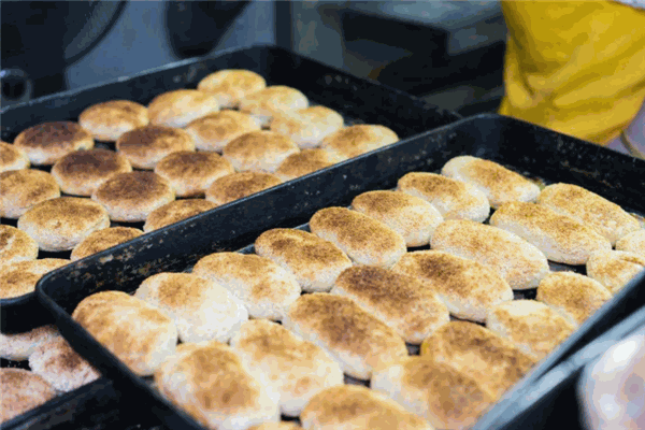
1. How long is the golden brown bun at (457, 282) please? Answer in a sentence.
Based on the photo, the length of the golden brown bun at (457, 282) is estimated at 0.11 m.
